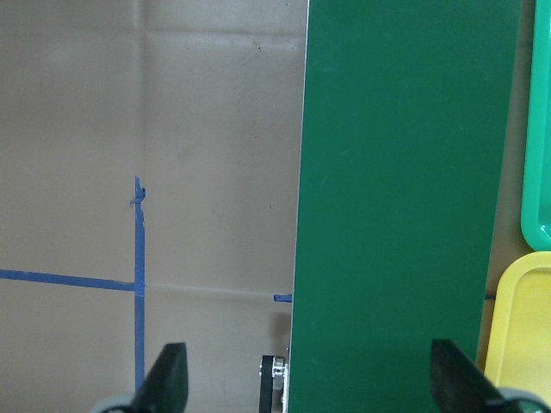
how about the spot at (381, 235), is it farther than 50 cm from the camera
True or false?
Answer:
false
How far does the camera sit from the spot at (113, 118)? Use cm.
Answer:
about 38.3 cm
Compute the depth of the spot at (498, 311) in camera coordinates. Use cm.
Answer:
about 35.1 cm
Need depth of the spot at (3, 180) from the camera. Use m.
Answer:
about 0.402 m
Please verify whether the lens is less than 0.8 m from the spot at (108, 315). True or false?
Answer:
true
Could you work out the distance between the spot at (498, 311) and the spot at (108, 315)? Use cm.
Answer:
about 37.8 cm
